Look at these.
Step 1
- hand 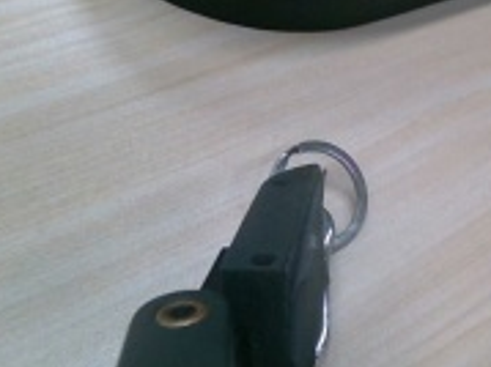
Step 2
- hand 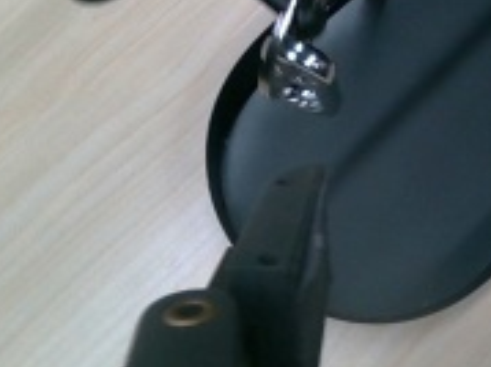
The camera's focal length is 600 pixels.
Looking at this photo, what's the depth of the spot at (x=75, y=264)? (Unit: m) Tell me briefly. Its depth is about 0.303 m.
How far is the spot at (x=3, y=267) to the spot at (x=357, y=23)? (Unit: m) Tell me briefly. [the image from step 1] Roughly 0.133 m in a straight line.
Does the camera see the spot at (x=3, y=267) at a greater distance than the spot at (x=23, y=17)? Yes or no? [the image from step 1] no
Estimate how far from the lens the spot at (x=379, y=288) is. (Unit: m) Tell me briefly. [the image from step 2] Roughly 0.275 m from the viewpoint.
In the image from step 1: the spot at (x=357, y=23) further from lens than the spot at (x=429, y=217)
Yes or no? yes
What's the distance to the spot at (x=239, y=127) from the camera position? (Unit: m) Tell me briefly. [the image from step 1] About 0.179 m from the camera.
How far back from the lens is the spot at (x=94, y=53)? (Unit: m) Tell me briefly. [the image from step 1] Estimated at 0.187 m.
